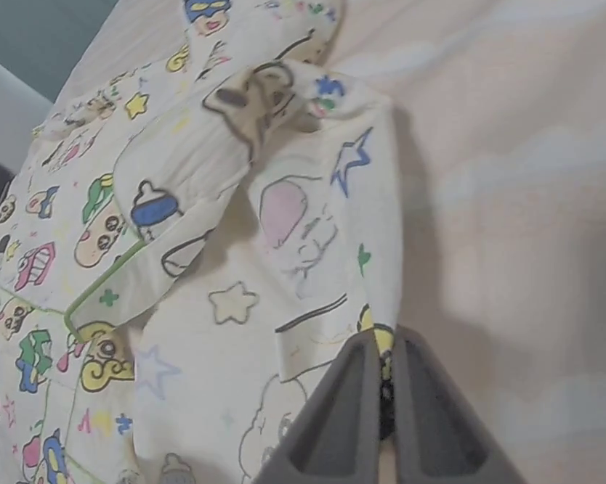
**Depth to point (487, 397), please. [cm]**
Roughly 10.0 cm.

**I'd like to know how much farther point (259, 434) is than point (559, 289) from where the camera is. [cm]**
Around 2.5 cm, I think.

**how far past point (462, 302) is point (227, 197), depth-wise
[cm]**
About 3.1 cm further away.

